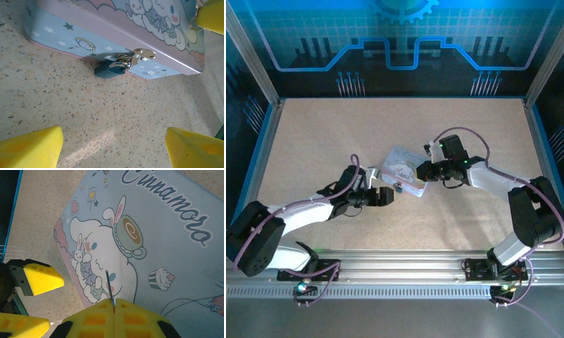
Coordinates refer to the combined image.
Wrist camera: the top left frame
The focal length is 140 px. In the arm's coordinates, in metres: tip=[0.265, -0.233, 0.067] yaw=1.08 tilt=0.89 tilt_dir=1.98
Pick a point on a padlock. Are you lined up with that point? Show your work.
Padlock: pixel (109, 71)
Where the gripper would land, going straight down: (80, 125)
Offset right in the image: about 0.016 m
Offset up in the image: about 0.053 m
Image right, in the arm's axes = (cos(yaw), sin(yaw)) = (cos(1.08), sin(1.08)) = (0.471, 0.882)
Image up, in the arm's axes = (-sin(yaw), cos(yaw)) = (-0.882, 0.471)
Move = offset right * image right + offset up * image up = 0.016 * (0.471, 0.882) + 0.053 * (-0.882, 0.471) = (-0.039, 0.039) m
Goal = tip + move = (0.265, -0.233) + (-0.039, 0.039) = (0.226, -0.194) m
Length of the move = sqrt((-0.039)^2 + 0.039^2) = 0.055 m
Lined up (within 0.02 m)? 0.055 >= 0.02, so no
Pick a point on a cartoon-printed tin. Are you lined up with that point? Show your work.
Cartoon-printed tin: pixel (105, 28)
Where the gripper would land, going straight down: (80, 125)
Offset right in the image: about -0.019 m (measured parallel to the ground, though from here the point appears right of the landing spot)
Offset up in the image: about 0.063 m
Image right, in the arm's axes = (cos(yaw), sin(yaw)) = (cos(1.08), sin(1.08)) = (0.471, 0.882)
Image up, in the arm's axes = (-sin(yaw), cos(yaw)) = (-0.882, 0.471)
Move = offset right * image right + offset up * image up = -0.019 * (0.471, 0.882) + 0.063 * (-0.882, 0.471) = (-0.065, 0.013) m
Goal = tip + move = (0.265, -0.233) + (-0.065, 0.013) = (0.200, -0.220) m
Length of the move = sqrt((-0.065)^2 + 0.013^2) = 0.066 m
Lined up (within 0.02 m)? 0.066 >= 0.02, so no
